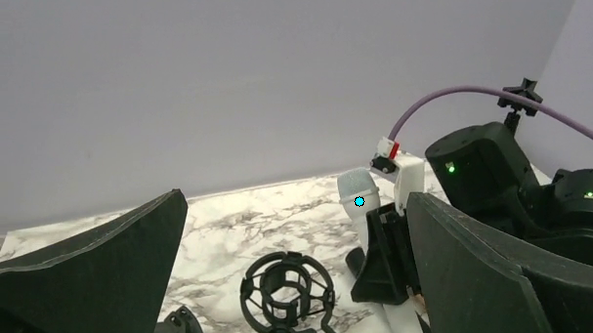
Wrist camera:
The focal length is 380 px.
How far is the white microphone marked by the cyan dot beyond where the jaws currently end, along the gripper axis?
Roughly 15.9 cm.
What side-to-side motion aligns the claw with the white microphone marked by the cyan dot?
Just about 5.8 cm to the right.
